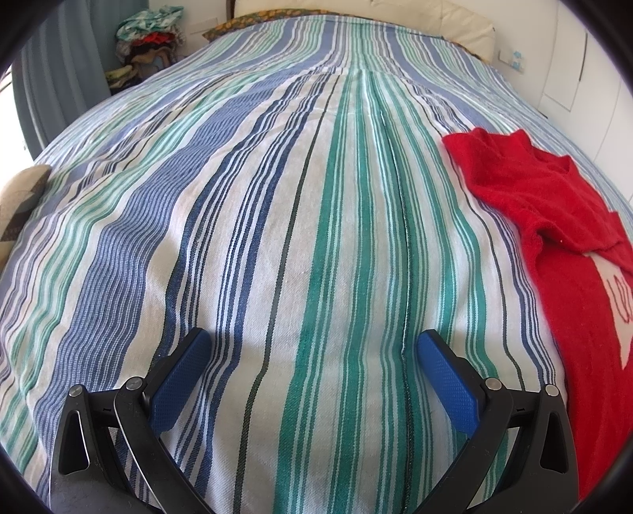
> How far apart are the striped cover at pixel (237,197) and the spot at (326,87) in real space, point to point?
25.2 cm.
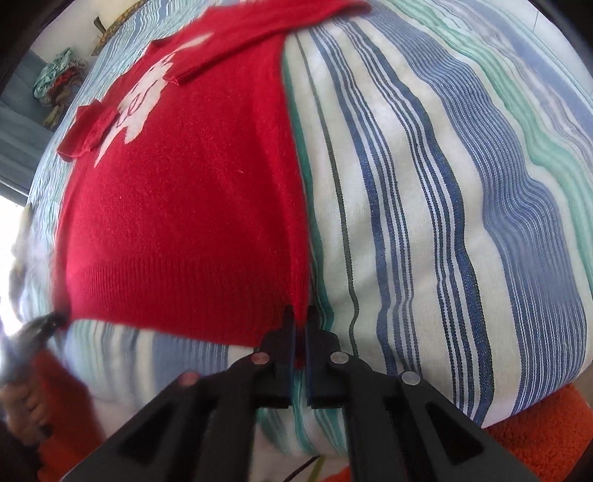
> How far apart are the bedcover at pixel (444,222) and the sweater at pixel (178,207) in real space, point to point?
14.1 cm.
